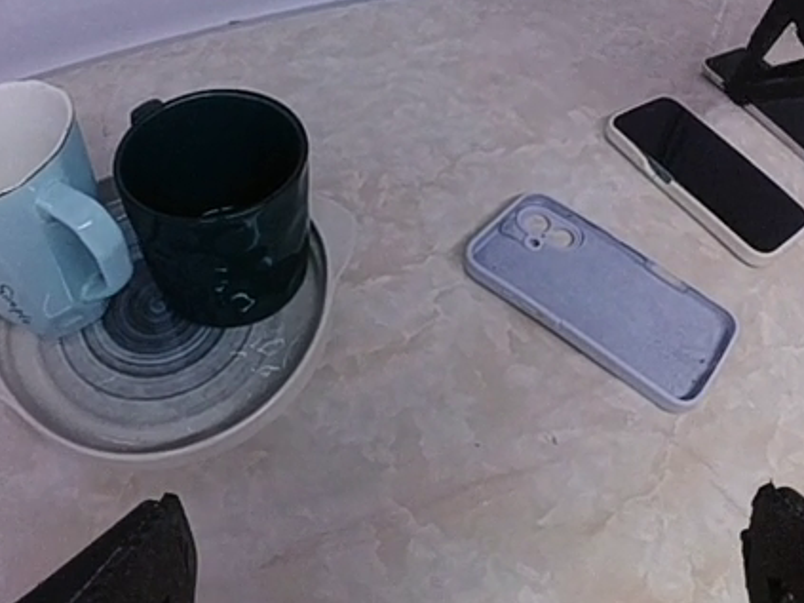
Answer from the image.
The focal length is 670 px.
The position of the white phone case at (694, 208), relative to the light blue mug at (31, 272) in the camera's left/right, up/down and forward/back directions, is 13.3 inches right, 1.1 inches up and 6.6 inches forward.
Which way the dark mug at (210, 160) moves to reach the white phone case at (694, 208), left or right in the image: right.
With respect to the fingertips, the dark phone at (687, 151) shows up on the right side of the frame.
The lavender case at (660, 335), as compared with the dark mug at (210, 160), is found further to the right in the image.
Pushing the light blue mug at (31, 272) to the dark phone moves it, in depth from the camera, farther
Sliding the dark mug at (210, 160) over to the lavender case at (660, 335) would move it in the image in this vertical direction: down.
